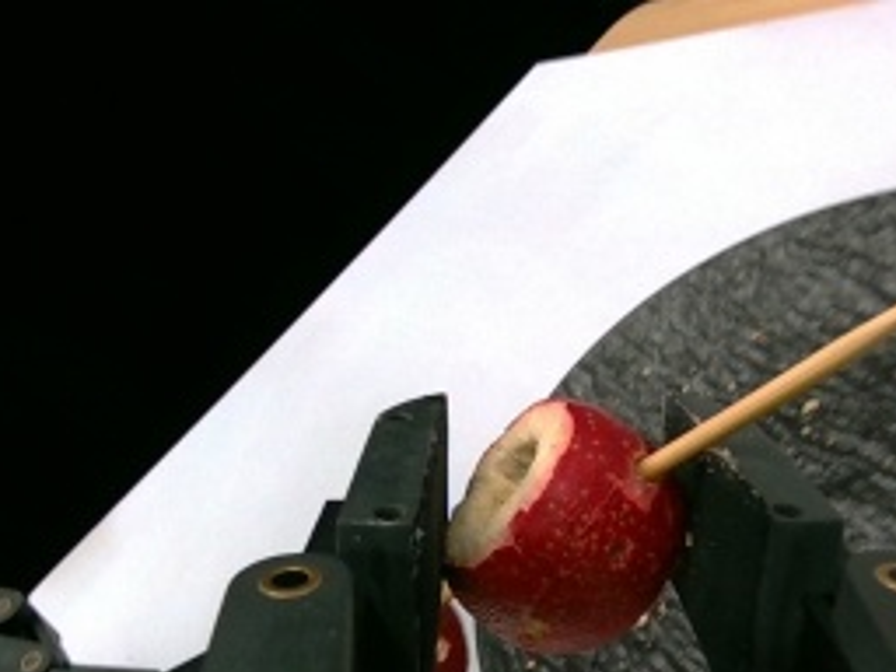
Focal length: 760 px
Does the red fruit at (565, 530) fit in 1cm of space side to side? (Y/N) N
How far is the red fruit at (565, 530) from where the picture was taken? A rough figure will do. 3in
